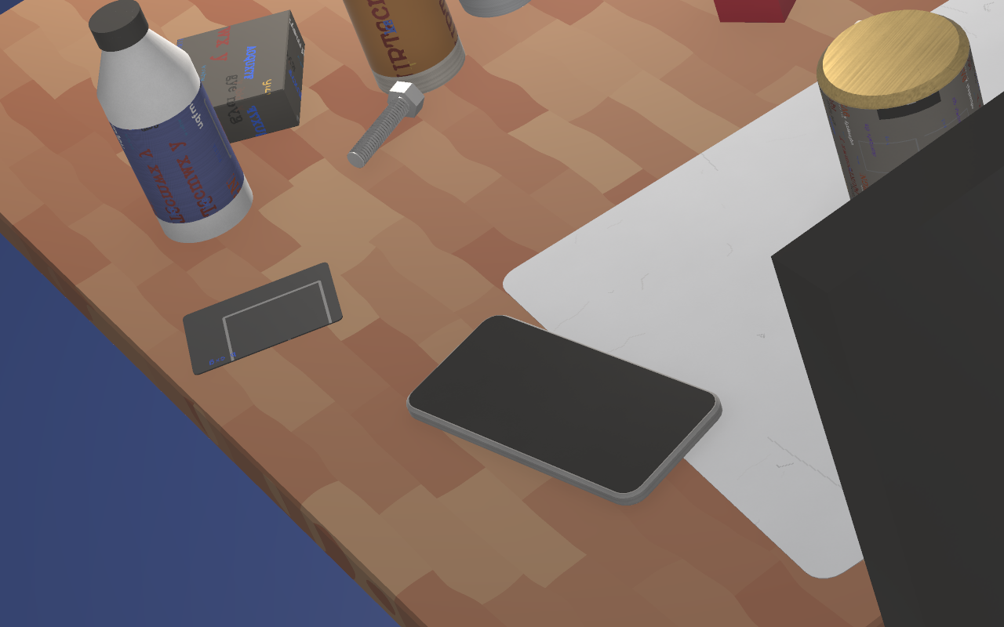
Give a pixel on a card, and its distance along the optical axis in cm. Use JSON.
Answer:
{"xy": [261, 318], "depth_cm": 144.3}

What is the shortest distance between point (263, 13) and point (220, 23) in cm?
2.9

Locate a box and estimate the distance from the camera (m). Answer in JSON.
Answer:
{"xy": [251, 74], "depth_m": 1.577}

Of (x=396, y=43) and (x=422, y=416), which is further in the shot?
(x=396, y=43)

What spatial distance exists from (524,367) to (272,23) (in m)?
0.376

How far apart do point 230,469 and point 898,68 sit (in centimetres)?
125.8

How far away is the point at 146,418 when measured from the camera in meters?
2.501

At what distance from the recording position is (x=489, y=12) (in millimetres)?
1595

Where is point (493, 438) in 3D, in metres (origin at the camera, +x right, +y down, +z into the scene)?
(-0.004, 0.061, 1.303)

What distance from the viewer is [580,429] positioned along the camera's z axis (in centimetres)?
128.9

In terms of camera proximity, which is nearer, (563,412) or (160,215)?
(563,412)

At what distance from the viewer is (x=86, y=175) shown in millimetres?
1601

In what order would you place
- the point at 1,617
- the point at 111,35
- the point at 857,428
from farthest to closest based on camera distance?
the point at 1,617 > the point at 111,35 > the point at 857,428

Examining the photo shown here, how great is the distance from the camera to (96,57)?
1699 mm

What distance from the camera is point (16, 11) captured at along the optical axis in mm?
1774

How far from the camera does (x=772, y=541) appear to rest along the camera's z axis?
47.55 inches

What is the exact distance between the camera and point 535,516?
126.6cm

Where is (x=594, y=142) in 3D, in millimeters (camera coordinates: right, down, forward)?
(52, -95, 1473)

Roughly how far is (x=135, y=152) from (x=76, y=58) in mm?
249
